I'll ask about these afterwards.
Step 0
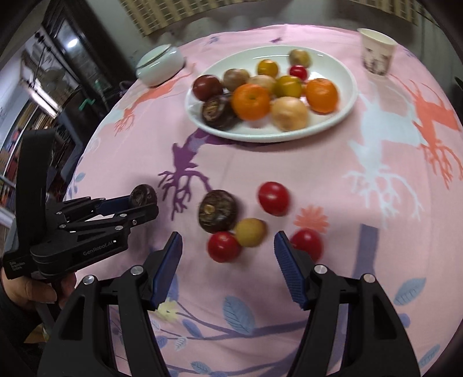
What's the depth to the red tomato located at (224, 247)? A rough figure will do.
15 cm
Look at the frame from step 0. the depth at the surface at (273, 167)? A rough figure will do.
19 cm
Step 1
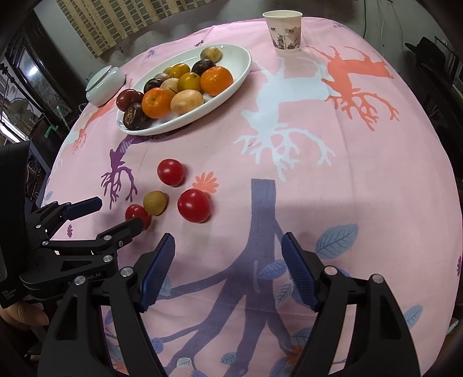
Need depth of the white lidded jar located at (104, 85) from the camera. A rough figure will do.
35 cm
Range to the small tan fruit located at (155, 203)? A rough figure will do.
18 cm
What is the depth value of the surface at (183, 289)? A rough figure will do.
15 cm
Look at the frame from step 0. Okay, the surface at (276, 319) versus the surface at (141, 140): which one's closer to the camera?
the surface at (276, 319)
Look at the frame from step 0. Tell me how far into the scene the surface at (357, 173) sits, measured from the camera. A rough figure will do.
15 cm
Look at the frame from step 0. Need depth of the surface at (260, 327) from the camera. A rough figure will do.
13 cm
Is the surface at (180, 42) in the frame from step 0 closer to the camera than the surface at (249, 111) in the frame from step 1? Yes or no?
no
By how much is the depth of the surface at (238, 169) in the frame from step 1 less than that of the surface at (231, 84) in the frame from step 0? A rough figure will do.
5 cm
